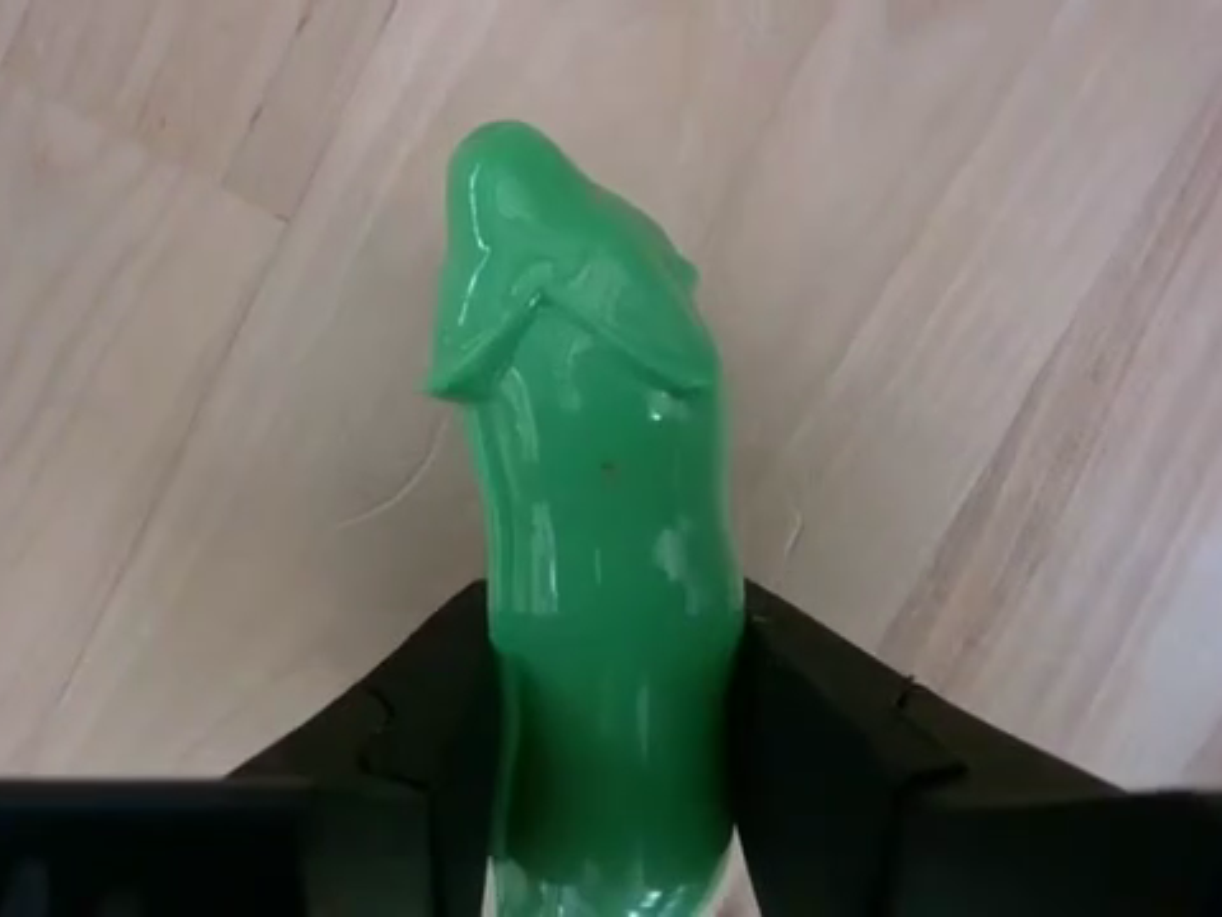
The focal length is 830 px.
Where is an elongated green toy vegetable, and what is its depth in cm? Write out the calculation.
Position in the image: (576, 360)
Opposite edges: (486, 529), (722, 505)
Apparent span = √((722 − 486)² + (529 − 505)²) = 237 px
True span ≈ 2.3 cm
Distance from the camera = focal length × true span ÷ apparent span = 830 × 2.3 ÷ 237 = 8.1 cm
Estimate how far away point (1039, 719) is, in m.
0.101
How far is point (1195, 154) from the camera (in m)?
0.096
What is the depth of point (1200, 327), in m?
0.099
